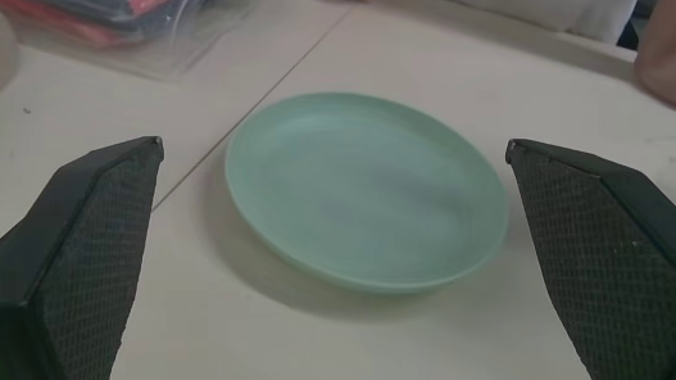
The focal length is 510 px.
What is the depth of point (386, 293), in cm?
28.0
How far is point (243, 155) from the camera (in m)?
0.369
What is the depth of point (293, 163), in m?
0.377
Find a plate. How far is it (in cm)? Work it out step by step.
Pixel: (359, 188)
Edge pixels: (226, 158), (505, 228)
Span in pixels = √((505 − 226)² + (228 − 158)²) = 288 px
Actual span ≈ 18.8 cm
Depth = focal length × actual span / span in pixels = 510 × 18.8 / 288 = 33.3 cm
